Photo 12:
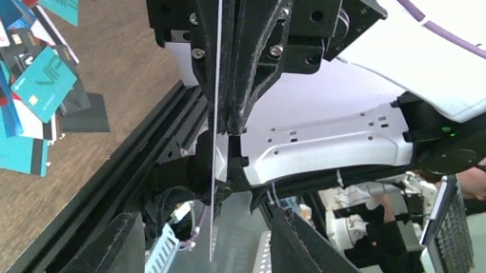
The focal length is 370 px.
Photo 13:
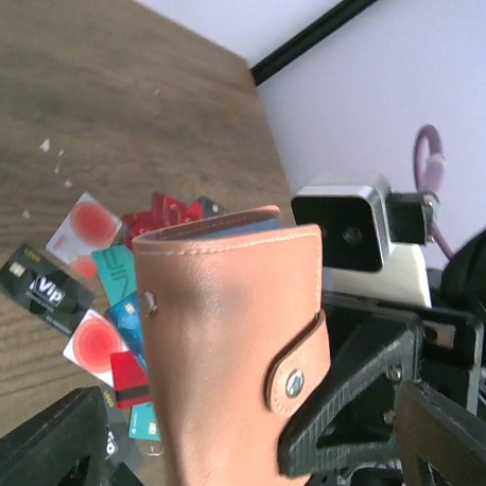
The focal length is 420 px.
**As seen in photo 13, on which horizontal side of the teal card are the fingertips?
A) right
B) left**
A) right

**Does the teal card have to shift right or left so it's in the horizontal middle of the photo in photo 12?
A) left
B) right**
B) right

